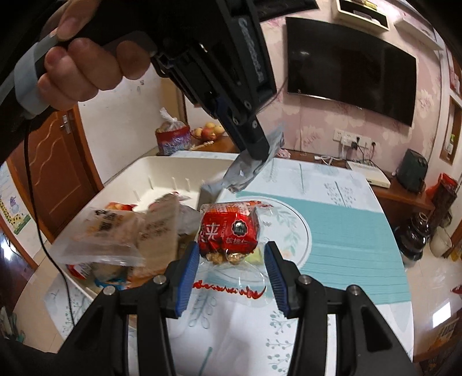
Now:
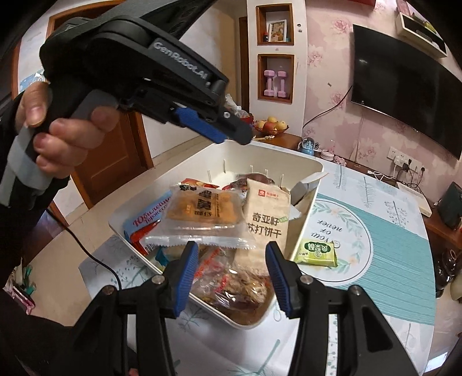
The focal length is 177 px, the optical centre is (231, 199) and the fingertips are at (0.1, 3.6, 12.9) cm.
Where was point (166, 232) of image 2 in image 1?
[71, 256]
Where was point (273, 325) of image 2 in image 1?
[202, 332]
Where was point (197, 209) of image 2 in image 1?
[99, 231]
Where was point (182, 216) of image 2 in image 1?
[85, 240]
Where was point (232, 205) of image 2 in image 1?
[132, 223]
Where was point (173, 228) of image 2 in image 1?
[76, 251]
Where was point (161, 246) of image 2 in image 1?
[91, 268]
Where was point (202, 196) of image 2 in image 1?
[106, 219]
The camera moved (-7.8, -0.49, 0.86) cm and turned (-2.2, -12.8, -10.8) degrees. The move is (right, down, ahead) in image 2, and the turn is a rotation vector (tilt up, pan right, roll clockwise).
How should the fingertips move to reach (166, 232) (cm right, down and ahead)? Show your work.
Same point in image 1: (71, 256)
Lens distortion: too large to triangulate
Estimated depth ~ 15.6 cm
Right of the camera ~ -6.1 cm
Down from the camera ~ 3.1 cm
From the fingertips = (right, down, depth) - fingertips = (-6.1, 3.1, 15.6) - (0.1, 3.6, 12.9) = (-6.2, -0.5, 2.7) cm
Would closing now pinch that exact spot? no
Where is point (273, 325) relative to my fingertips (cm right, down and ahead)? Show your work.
Same point in image 1: (202, 332)
Lens distortion: too large to triangulate
Estimated depth ~ 17.5 cm
Right of the camera ~ 5.2 cm
Down from the camera ~ 15.7 cm
From the fingertips = (right, down, depth) - fingertips = (5.2, 15.7, 17.5) - (0.1, 3.6, 12.9) = (5.1, 12.1, 4.6) cm
Would closing now pinch that exact spot? no
